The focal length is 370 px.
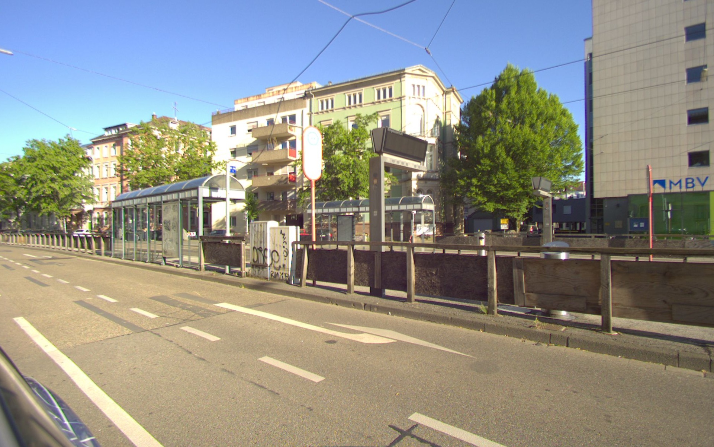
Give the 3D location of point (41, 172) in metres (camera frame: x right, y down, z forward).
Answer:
(-42.39, -6.59, 50.72)

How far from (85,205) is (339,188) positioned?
170ft

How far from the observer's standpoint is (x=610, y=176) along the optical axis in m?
33.0

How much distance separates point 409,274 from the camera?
252 inches

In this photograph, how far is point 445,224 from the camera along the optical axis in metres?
40.1

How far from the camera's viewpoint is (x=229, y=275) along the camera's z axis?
10517mm

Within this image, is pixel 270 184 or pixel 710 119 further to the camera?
pixel 270 184

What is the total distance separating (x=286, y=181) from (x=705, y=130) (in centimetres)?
3659

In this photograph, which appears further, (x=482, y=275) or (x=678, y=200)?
(x=678, y=200)

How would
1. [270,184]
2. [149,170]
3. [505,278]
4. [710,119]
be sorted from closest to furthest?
[505,278]
[710,119]
[270,184]
[149,170]

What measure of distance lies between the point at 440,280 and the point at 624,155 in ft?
115

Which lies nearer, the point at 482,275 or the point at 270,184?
the point at 482,275

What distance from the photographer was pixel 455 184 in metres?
32.6

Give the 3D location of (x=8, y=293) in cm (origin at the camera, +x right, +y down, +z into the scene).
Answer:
(-798, 161, 864)

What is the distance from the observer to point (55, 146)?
181 ft

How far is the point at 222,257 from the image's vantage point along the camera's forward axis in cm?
1058

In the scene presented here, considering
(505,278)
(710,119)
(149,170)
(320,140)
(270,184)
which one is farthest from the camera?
(149,170)

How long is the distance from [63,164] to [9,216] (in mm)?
37048

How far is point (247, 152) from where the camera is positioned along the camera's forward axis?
148 ft

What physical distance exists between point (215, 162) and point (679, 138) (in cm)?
4731

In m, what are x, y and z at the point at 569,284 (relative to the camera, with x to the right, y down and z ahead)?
(2.89, 0.80, 4.92)

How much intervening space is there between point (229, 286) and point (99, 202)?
63.8 metres

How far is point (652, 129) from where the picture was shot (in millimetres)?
31100
